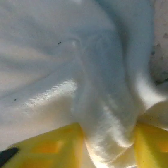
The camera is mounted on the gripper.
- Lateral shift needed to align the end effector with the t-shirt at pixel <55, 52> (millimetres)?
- left: 28 millimetres
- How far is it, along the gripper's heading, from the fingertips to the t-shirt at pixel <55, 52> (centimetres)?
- 1.3 centimetres
